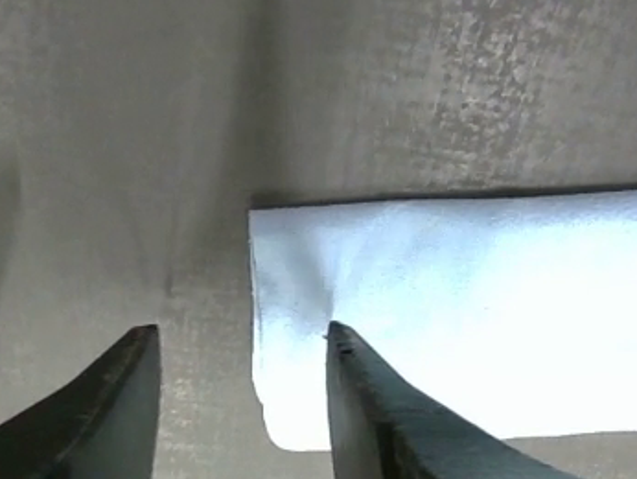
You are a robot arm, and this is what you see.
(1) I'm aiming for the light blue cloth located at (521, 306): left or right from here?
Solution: Right.
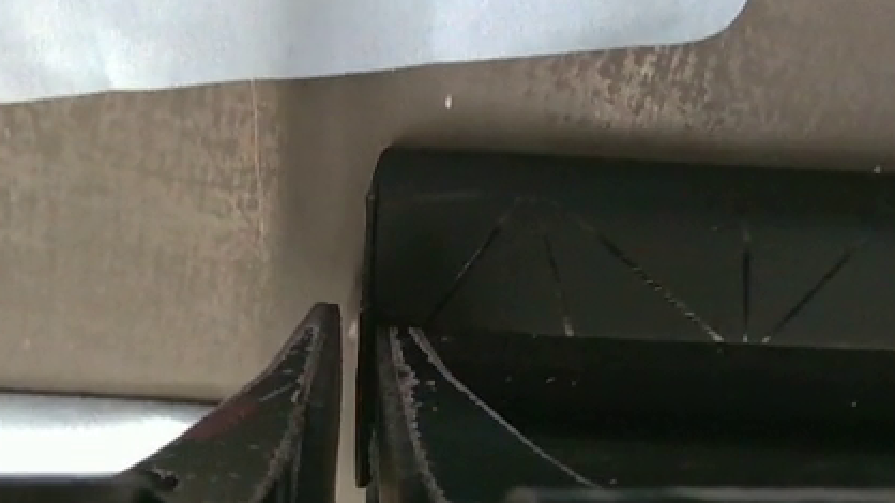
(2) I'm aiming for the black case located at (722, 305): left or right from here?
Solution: Right.
